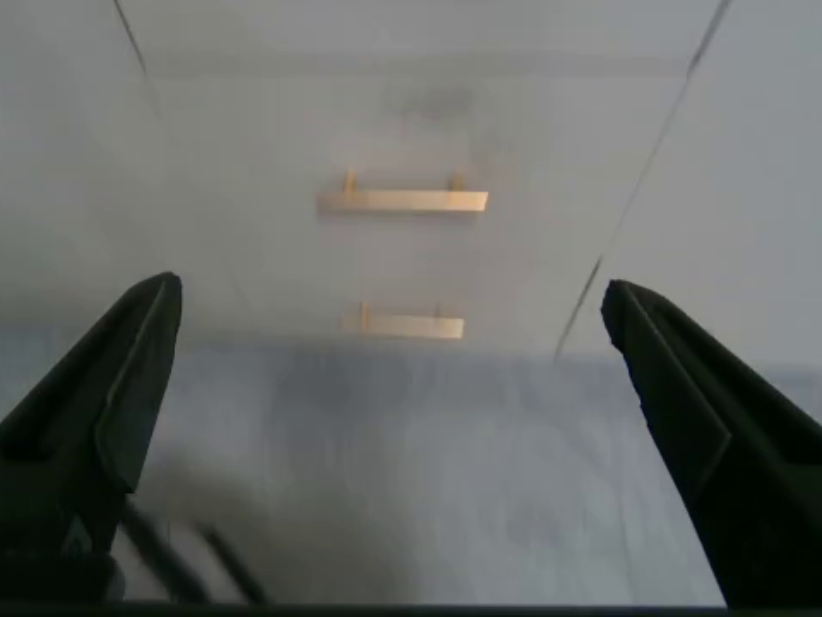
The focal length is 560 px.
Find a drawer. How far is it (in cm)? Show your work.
Pixel: (199, 36)
Opposite edges: (136, 39), (699, 39)
Apparent span = 699 − 136 = 563 px
Real span ≈ 37.2 cm
Distance = focal length × real span ÷ apparent span = 560 × 37.2 ÷ 563 = 37.0 cm
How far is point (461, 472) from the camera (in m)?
0.748
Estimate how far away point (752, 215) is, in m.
0.479
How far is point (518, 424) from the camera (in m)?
0.770
